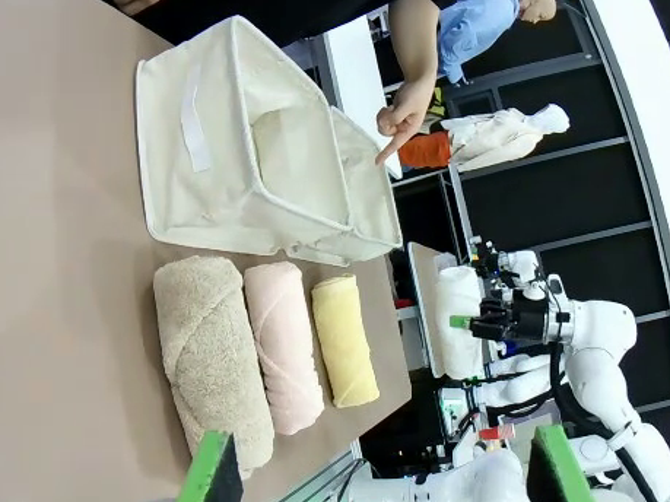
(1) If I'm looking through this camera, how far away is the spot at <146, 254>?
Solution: Maybe 51.8 centimeters.
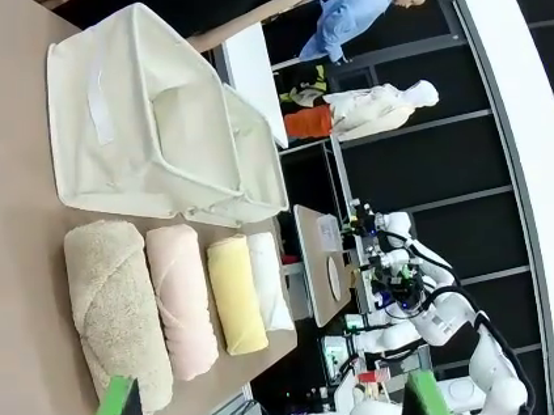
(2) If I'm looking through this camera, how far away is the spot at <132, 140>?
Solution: Maybe 48.8 centimeters.
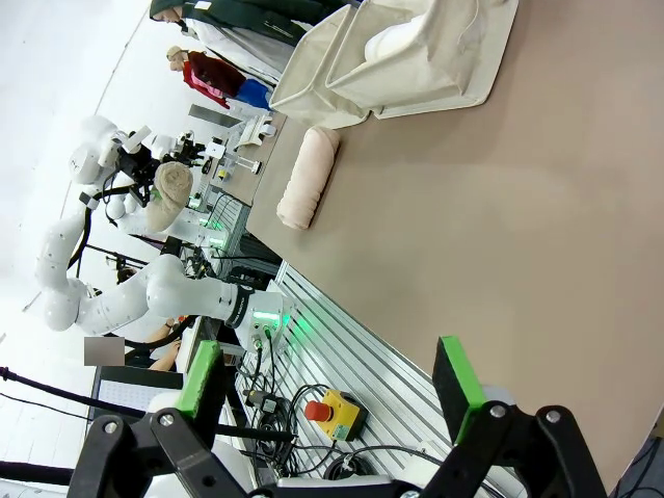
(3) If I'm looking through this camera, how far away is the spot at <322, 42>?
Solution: Maybe 82.9 centimeters.
